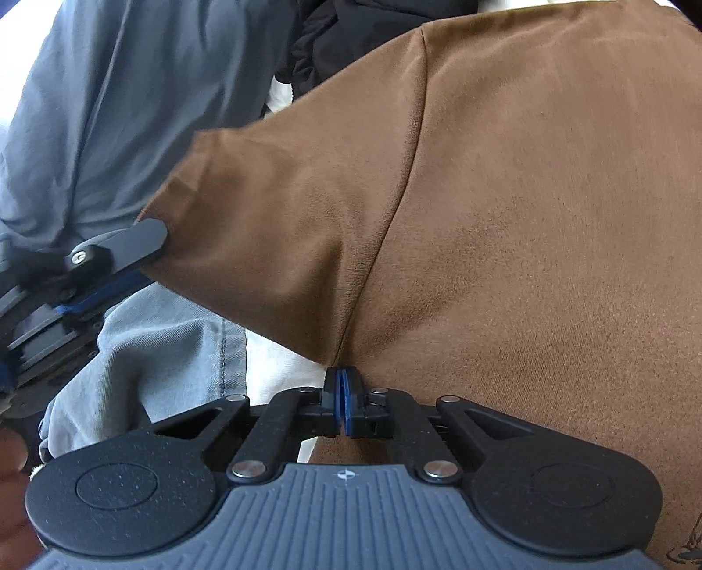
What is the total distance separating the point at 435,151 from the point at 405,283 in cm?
6.2

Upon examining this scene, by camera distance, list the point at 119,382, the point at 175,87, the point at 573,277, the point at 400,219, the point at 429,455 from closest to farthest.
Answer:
the point at 429,455 → the point at 573,277 → the point at 400,219 → the point at 119,382 → the point at 175,87

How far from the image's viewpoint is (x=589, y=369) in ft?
0.255

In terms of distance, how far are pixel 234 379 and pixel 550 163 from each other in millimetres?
211

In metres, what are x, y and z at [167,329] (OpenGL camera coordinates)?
(-0.135, -0.024, -0.218)

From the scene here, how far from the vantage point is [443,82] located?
138 millimetres

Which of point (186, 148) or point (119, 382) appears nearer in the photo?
point (119, 382)

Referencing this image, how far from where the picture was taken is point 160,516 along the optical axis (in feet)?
0.126

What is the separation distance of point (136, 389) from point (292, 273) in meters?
0.190

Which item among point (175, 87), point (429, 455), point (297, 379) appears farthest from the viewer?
point (175, 87)

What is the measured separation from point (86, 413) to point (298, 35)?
0.412 m

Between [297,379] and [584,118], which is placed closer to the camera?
[584,118]

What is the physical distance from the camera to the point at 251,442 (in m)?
0.065

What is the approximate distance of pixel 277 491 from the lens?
50mm

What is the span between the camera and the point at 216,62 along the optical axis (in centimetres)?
29.0

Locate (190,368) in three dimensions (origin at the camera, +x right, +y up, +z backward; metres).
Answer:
(-0.115, -0.051, -0.214)

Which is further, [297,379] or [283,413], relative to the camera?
[297,379]

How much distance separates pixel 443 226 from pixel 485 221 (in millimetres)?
17

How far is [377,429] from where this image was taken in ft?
0.295

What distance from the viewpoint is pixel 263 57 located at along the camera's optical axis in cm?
29.9

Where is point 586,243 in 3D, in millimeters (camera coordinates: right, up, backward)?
(83, 19, -91)

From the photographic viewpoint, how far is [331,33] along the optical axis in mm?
220

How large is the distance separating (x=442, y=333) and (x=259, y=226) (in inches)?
3.31
